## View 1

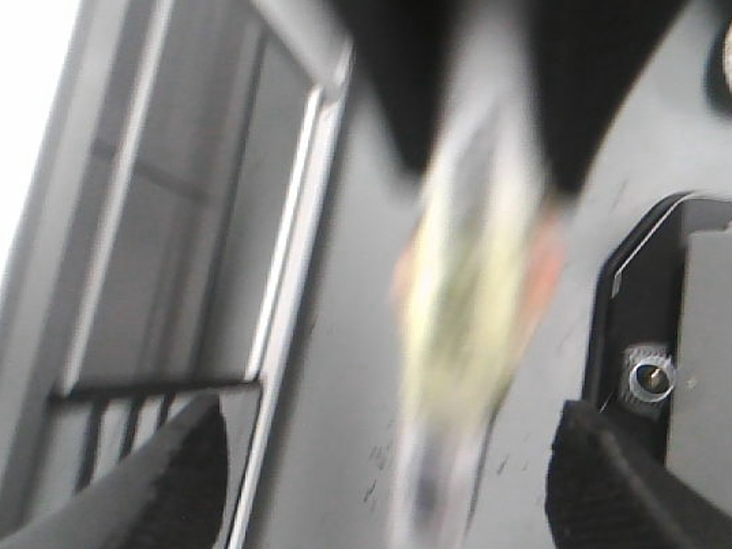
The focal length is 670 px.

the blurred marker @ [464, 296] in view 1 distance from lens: 9 centimetres
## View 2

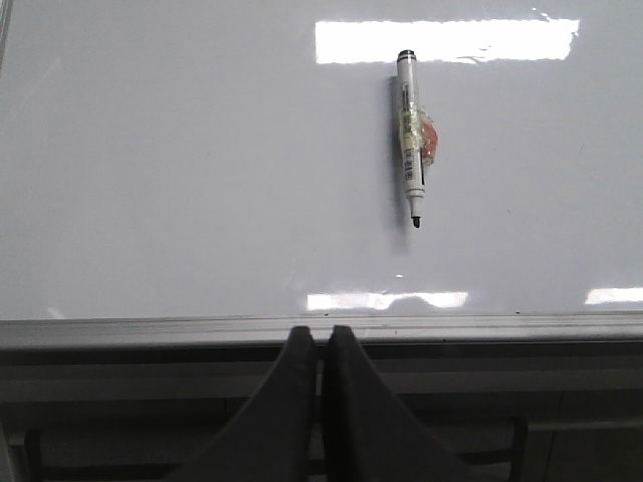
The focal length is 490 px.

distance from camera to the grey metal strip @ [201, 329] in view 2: 33 centimetres
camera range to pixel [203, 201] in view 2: 36 centimetres
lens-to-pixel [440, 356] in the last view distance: 36 centimetres
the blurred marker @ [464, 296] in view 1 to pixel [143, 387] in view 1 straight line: 41 centimetres
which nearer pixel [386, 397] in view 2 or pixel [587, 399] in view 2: Pixel [386, 397] in view 2
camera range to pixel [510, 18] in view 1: 7 centimetres
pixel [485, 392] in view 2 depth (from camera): 40 centimetres
